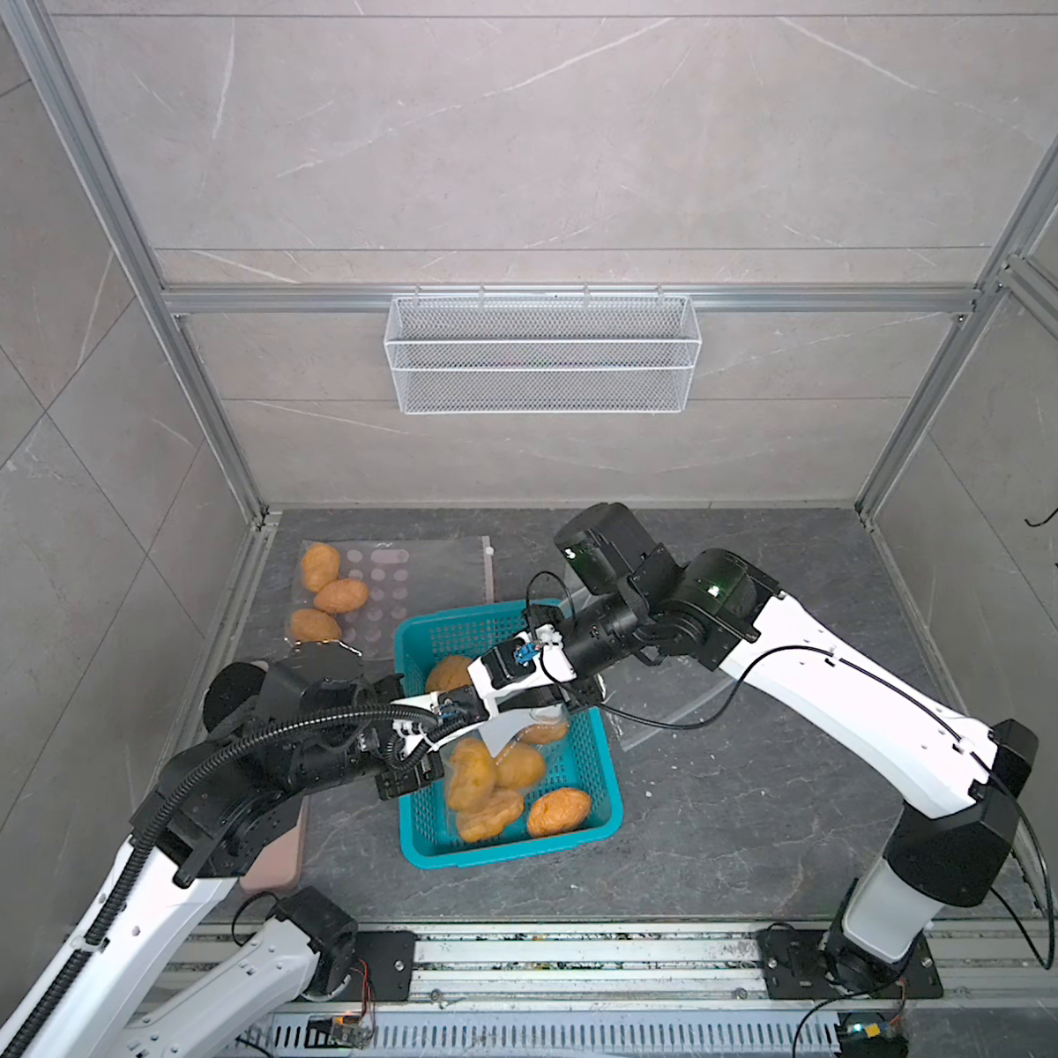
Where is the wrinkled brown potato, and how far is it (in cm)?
(321, 561), 108.5 cm
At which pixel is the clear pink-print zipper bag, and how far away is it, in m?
(352, 595), 1.045 m
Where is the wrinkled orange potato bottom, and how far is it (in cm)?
(560, 811), 80.9 cm
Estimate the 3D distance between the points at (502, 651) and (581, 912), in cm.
47.7
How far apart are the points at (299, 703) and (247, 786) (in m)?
0.062
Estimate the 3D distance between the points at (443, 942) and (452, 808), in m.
0.155
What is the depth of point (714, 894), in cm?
80.8
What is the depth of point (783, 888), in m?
0.812
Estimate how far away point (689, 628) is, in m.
0.470
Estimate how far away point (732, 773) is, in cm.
90.7
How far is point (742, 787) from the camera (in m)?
0.895
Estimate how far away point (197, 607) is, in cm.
105.6
